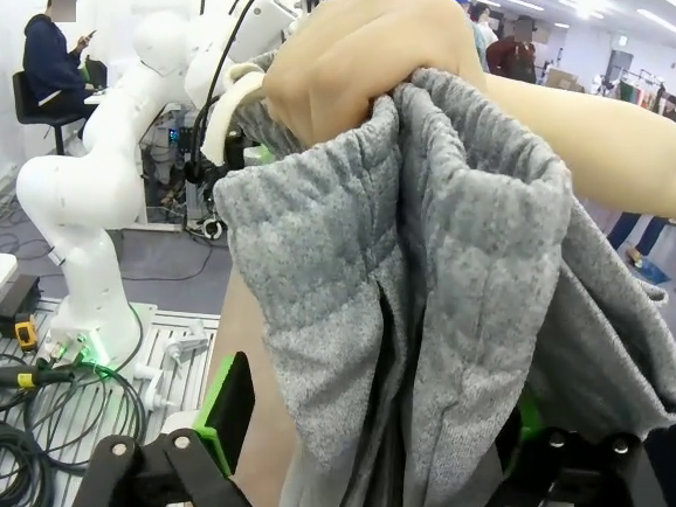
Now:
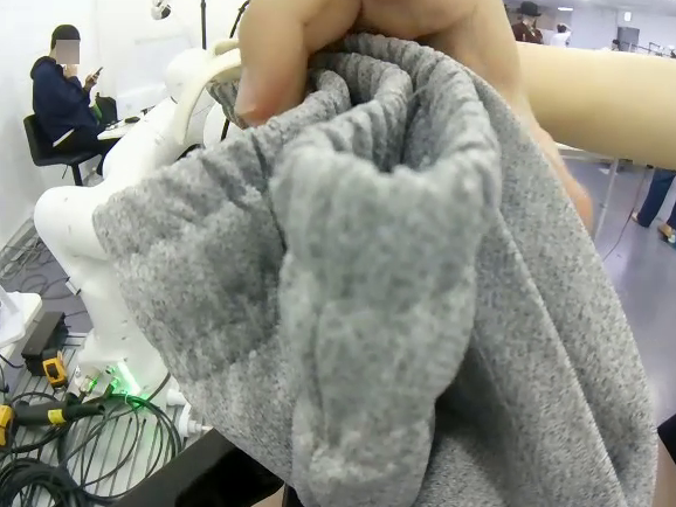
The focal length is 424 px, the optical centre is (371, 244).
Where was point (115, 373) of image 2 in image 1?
[86, 341]
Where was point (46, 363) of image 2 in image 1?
[18, 326]
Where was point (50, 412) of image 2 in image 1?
[20, 376]
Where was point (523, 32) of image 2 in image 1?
[516, 44]
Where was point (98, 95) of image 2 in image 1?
[89, 57]
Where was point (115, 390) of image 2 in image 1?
[84, 359]
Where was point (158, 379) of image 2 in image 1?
[127, 351]
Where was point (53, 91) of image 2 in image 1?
[44, 50]
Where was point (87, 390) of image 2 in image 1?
[57, 357]
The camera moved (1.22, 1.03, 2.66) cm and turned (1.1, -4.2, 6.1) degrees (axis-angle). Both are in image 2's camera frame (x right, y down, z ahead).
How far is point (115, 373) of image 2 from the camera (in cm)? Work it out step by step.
Match in image 1: (86, 341)
Lens distortion: too large to triangulate
Depth by eye ≈ 64.9 cm
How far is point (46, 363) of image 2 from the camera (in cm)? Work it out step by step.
Match in image 1: (18, 326)
Lens distortion: too large to triangulate
Depth by eye ≈ 64.9 cm
